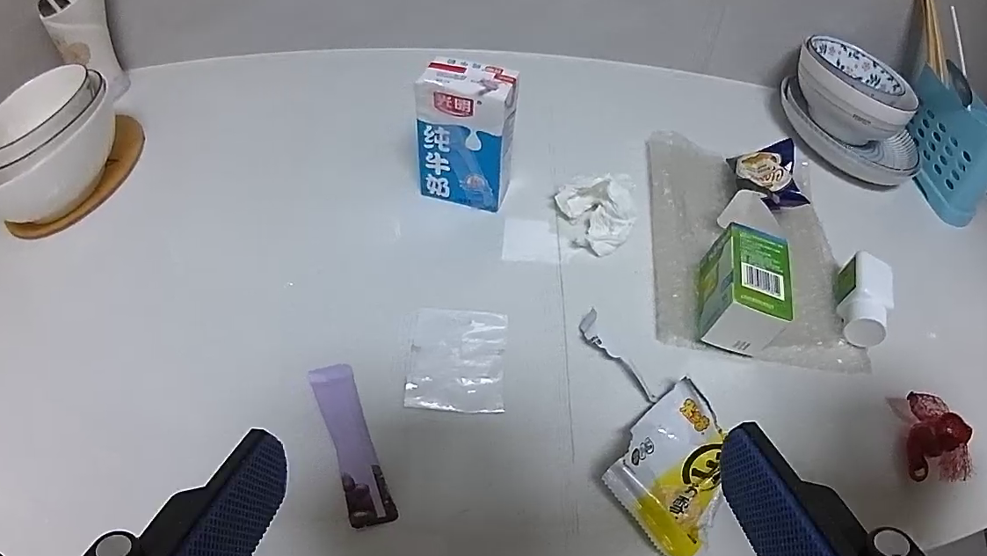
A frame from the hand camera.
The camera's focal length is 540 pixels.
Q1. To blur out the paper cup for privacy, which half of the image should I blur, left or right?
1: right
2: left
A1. 2

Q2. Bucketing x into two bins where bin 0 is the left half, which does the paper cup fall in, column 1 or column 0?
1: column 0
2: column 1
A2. 1

